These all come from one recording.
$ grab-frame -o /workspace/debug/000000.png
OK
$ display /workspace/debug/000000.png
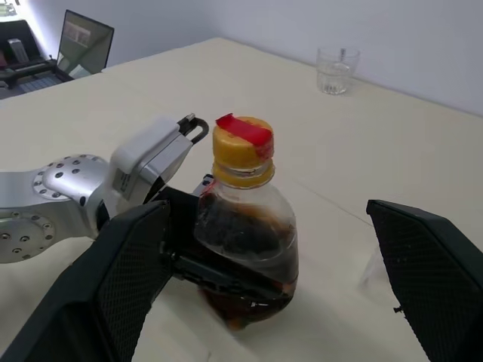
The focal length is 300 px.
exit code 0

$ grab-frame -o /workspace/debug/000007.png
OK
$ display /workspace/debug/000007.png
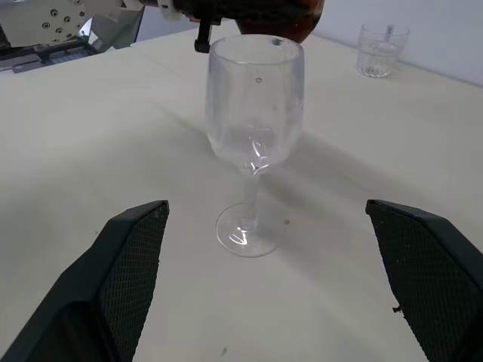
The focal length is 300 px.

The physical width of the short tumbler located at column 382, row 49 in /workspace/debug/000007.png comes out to 7.4 cm.
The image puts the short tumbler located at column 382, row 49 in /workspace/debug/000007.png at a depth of 52.7 cm.
